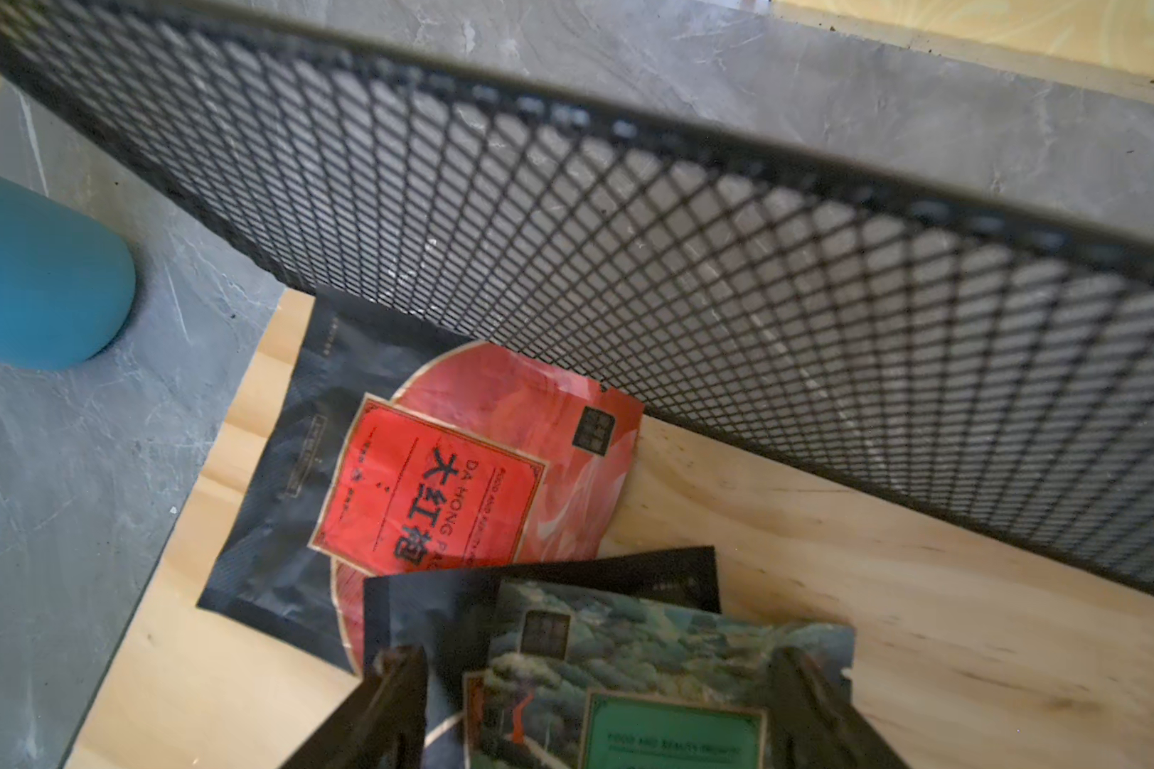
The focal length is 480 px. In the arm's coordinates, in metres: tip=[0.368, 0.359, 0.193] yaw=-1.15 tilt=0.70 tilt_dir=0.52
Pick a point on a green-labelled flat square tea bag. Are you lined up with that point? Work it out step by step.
Green-labelled flat square tea bag: at (672, 716)
Spot straight below the gripper: (591, 670)
Error right in the image: about 0.016 m
Error up in the image: about -0.007 m
Image right, in the arm's axes = (cos(yaw), sin(yaw)) = (cos(-1.15), sin(-1.15)) = (0.408, -0.913)
Image up, in the arm's axes = (-sin(yaw), cos(yaw)) = (0.913, 0.408)
Move = error right * image right + error up * image up = 0.016 * (0.408, -0.913) + (-0.007) * (0.913, 0.408) = (0.000, -0.017) m
Goal = tip + move = (0.368, 0.359) + (0.000, -0.017) = (0.368, 0.342) m
Distance to move = sqrt(0.000^2 + (-0.017)^2) = 0.017 m
Lined up (within 0.02 m)? 0.017 < 0.02, so yes
